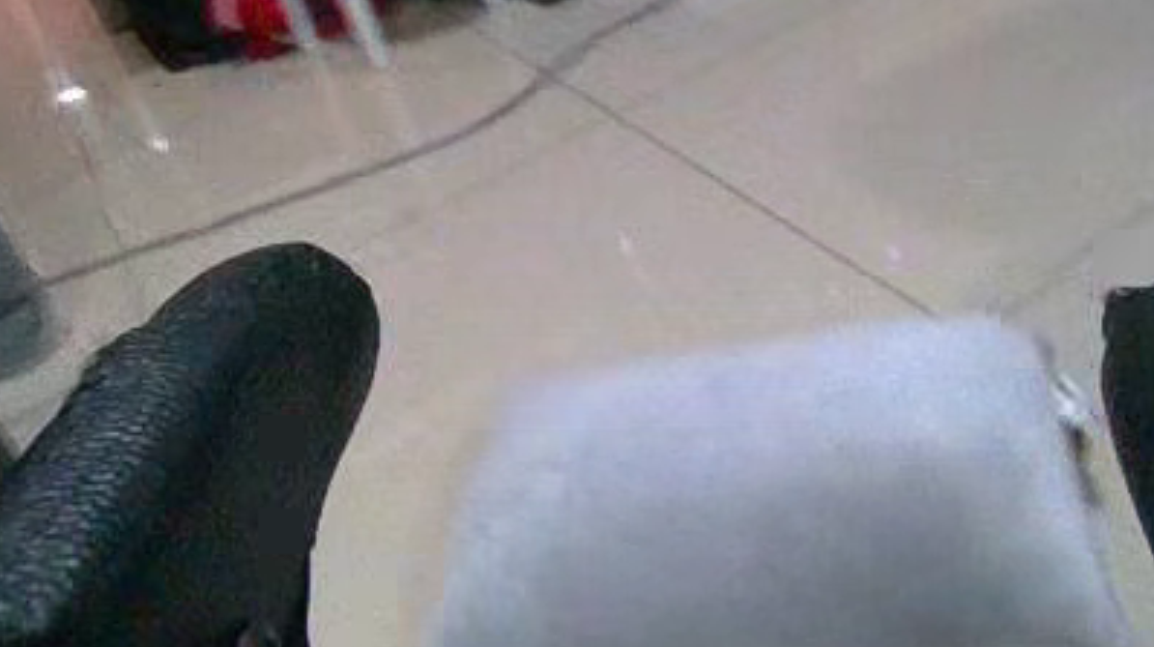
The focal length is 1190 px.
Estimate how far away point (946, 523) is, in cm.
64.6
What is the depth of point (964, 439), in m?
0.68
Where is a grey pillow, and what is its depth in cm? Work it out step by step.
Pixel: (851, 506)
Edges: (453, 543), (1079, 486)
Size in the image = sqrt((1079 - 453)^2 + (543 - 486)^2) = 629 px
True size ≈ 38.0 cm
Depth = focal length * true size / size in the image = 1190 * 38.0 / 629 = 71.9 cm
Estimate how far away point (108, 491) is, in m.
0.06
